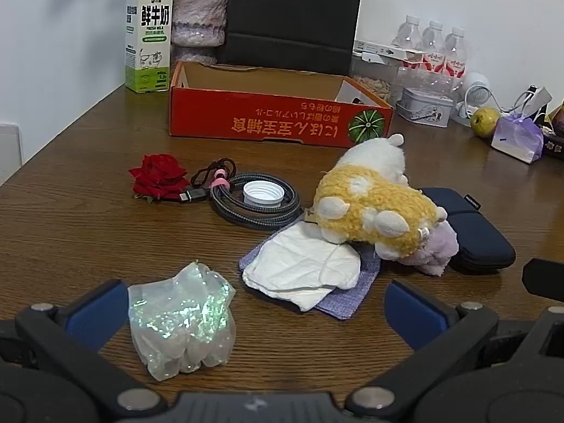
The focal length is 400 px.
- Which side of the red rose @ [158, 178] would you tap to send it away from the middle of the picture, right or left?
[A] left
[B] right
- [B]
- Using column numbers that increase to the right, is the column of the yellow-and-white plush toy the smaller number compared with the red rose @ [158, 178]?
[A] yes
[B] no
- [B]
